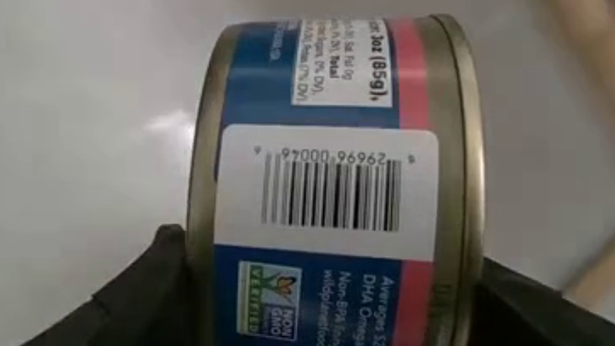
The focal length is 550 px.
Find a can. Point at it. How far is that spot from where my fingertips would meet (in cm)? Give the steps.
Where the fingertips would meet: pixel (310, 248), depth ≈ 10.9 cm
Can: pixel (335, 224), depth ≈ 7.9 cm
Forward = object depth - fingertip depth = 7.9 - 10.9 = -3.0 cm
Right of the fingertips ≈ 0.1 cm
Down from the fingertips ≈ -0.9 cm
Total distance = √(forward² + right² + down²) = √((-3.0)² + 0.1² + (-0.9)²) = 3.1 cm
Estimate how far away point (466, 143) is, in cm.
7.9
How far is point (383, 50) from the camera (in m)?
0.089
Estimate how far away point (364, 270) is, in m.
0.079
